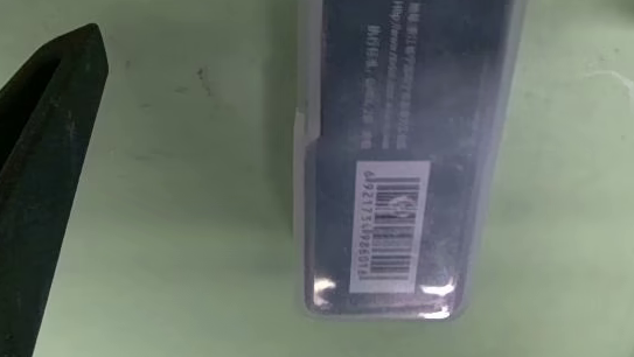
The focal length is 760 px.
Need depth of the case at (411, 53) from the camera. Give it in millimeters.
It's about 118mm away.
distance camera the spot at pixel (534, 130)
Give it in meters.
Maybe 0.147m.
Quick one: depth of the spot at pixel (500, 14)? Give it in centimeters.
11.4cm from the camera.
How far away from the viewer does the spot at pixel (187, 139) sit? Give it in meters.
Approximately 0.149m.
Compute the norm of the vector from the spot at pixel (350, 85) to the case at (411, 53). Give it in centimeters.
I get 1.1cm.
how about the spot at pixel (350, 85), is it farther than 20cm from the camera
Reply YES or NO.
NO
